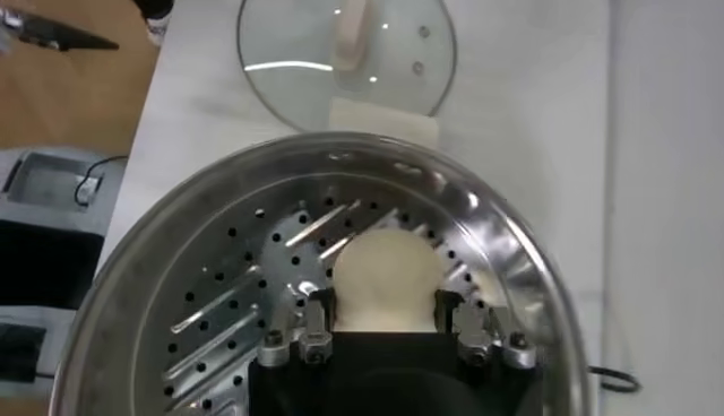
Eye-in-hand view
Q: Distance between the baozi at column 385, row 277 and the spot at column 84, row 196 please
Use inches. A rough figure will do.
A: Roughly 38 inches.
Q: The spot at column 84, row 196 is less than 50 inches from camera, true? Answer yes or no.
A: yes
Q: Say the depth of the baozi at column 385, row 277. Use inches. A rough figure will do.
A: I'd say 9 inches.
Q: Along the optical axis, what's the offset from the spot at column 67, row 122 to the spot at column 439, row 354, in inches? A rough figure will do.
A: Roughly -39 inches.
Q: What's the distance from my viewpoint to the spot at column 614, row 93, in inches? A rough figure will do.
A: 20 inches, roughly.
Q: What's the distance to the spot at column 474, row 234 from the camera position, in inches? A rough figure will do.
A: It's about 11 inches away.
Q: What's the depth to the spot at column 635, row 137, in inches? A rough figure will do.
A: Roughly 20 inches from the viewpoint.
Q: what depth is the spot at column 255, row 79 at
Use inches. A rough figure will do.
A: Its depth is about 18 inches.
